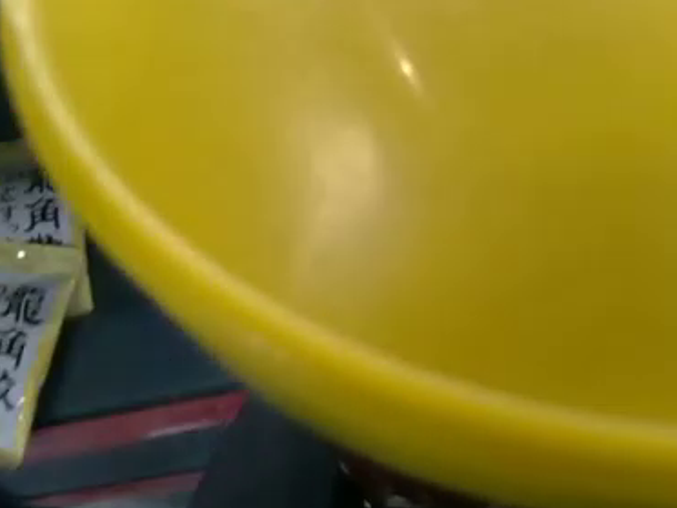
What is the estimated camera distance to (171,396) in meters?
0.555

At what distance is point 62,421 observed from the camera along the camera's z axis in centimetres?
57.3

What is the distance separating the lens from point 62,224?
0.602 meters

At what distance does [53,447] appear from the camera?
1.907 feet

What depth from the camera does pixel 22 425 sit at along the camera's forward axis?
0.561 meters

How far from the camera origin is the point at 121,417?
0.565 meters

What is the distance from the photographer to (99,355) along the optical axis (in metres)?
0.583

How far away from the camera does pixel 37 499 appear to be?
3.274 ft
